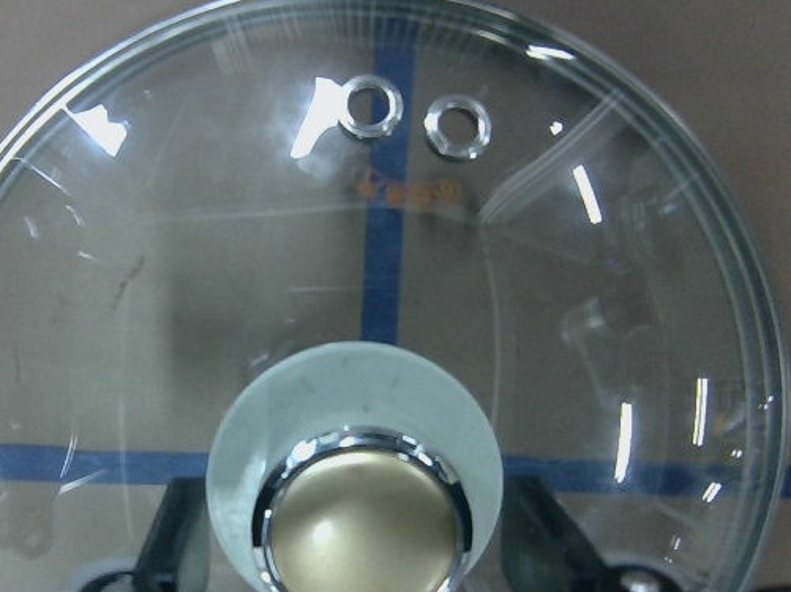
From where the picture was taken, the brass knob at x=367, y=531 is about 6 in away.
